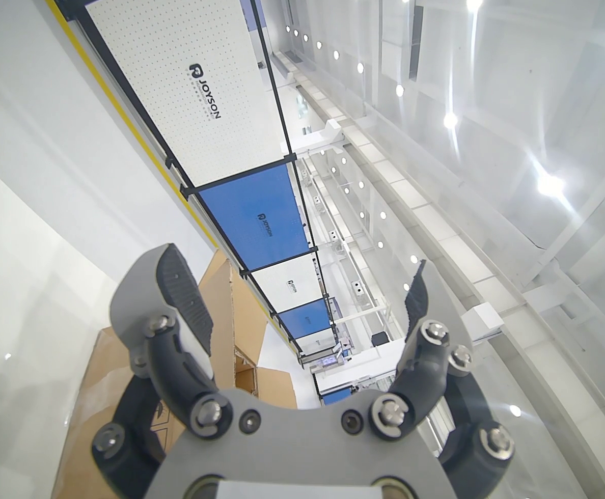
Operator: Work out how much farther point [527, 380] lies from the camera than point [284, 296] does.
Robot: About 1.28 m.
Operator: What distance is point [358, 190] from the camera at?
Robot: About 8.97 m.
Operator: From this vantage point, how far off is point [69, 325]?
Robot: About 0.34 m.
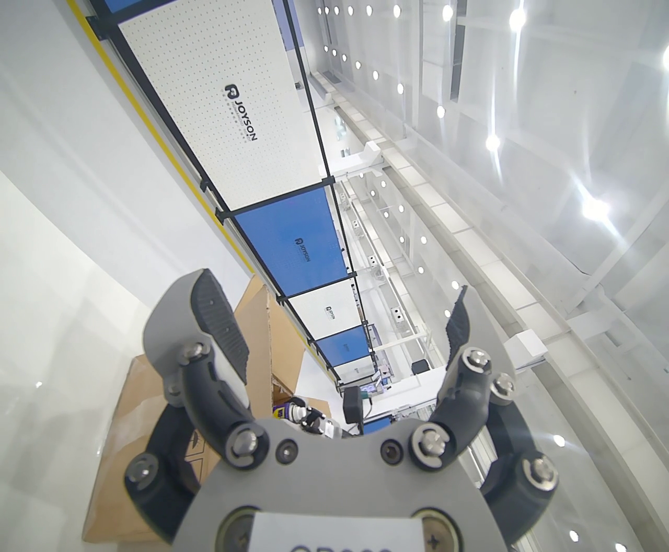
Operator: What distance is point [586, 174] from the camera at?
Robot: About 4.26 m.
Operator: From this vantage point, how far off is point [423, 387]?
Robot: About 6.13 m.
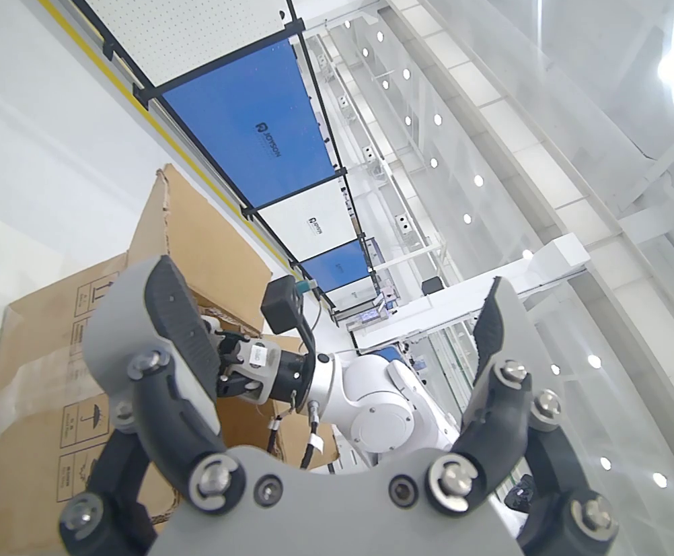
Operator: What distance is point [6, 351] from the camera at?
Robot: About 0.31 m.
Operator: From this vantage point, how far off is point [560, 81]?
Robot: About 5.51 m.
